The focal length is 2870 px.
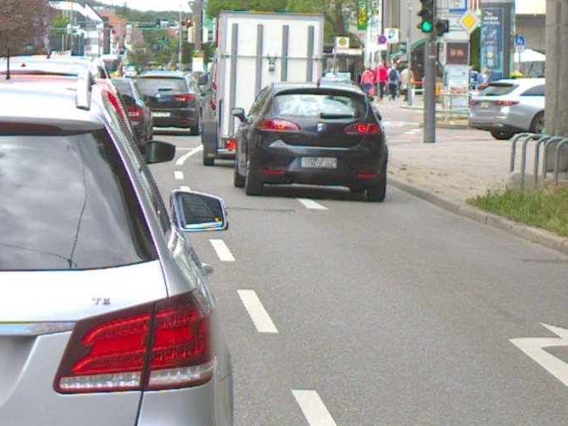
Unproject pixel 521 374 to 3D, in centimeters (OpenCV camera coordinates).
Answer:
(122, 83, 1500)

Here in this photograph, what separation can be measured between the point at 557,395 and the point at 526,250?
1185 centimetres

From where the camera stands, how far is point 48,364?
693 centimetres

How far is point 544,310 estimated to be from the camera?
1905cm

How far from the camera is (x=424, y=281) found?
826 inches

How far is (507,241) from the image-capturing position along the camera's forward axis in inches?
1075

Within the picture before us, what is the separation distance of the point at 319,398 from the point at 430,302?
6.10 meters

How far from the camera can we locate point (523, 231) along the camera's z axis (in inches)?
1140

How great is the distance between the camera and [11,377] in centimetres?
698

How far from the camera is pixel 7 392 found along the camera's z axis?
6960 millimetres

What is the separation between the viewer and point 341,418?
1274 centimetres

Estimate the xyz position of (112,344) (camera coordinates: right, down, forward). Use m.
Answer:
(-0.41, 0.31, 6.91)

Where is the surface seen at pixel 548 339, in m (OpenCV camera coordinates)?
(1.56, 0.74, 17.16)

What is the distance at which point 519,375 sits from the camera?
14947mm
